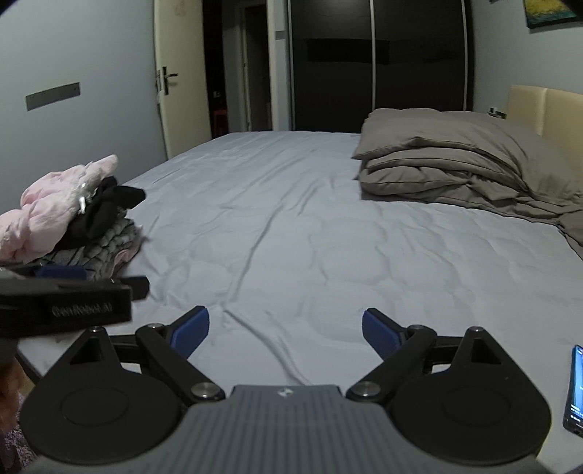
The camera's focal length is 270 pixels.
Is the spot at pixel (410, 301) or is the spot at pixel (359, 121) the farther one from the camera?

The spot at pixel (359, 121).

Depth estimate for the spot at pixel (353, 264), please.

Approx. 18.2 in.

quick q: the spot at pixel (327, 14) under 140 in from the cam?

Yes.

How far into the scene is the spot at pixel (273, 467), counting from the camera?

Approx. 1.4 in.

